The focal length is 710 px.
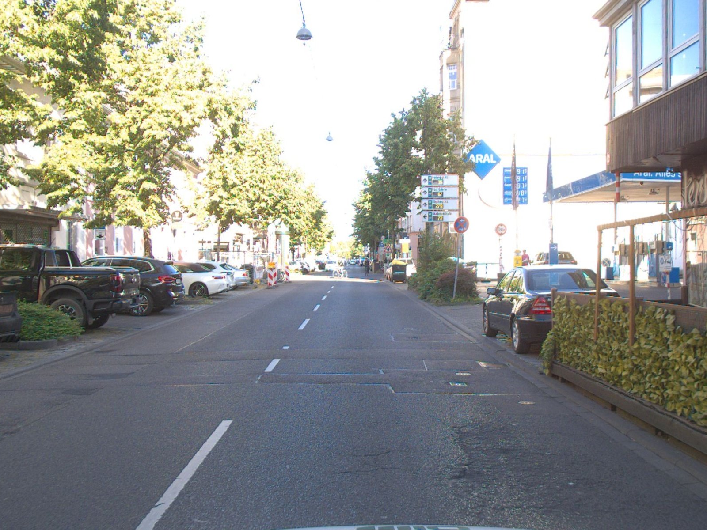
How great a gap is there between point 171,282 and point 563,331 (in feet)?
46.4

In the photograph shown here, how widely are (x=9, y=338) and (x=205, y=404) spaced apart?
18.1 feet

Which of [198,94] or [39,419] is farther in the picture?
[198,94]

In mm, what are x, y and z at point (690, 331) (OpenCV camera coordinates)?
(2816, 524, 5876)

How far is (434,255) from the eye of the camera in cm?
3175

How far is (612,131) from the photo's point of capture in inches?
684

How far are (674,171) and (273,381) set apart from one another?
12.7 m

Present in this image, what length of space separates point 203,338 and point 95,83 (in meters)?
5.34

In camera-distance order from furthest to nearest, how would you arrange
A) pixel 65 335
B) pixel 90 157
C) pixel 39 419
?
pixel 90 157 > pixel 65 335 > pixel 39 419

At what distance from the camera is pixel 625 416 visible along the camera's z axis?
22.9 feet

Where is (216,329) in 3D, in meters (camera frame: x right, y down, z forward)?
(-3.13, 1.41, 16.44)

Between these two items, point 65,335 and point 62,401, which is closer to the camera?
point 62,401

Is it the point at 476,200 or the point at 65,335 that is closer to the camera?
the point at 65,335

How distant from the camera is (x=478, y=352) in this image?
12.2m

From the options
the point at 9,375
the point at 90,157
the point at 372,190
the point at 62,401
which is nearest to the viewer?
the point at 62,401

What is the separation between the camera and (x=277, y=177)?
52196 mm

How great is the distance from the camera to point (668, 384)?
6305 millimetres

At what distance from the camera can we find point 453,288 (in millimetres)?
25192

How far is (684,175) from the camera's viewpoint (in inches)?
633

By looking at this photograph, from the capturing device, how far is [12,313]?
11.8m

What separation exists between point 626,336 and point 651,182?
78.2 ft

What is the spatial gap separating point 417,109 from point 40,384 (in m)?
29.5

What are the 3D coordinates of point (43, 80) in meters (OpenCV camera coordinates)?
(-5.87, -3.33, 13.70)
